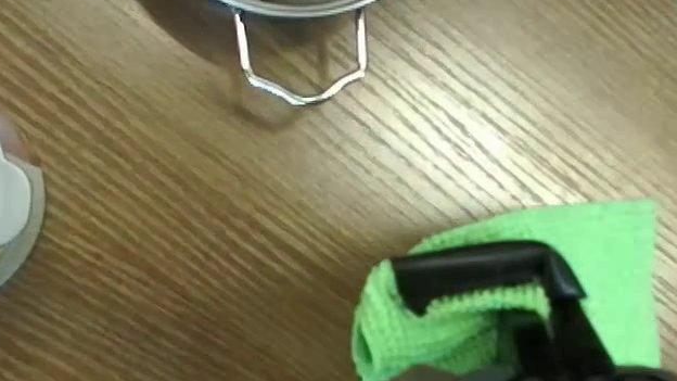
Looking through the camera, the spot at 39,113 is about 9.8 inches away.
Of the spot at 382,204 and the spot at 33,210, the lower depth value goes to the spot at 33,210.
Looking at the spot at 572,193 and the spot at 560,284, the camera sits closer to the spot at 560,284.
The spot at 330,347 has a depth from the camera of 10.0 inches.
The spot at 59,111 is at a depth of 9.8 inches.
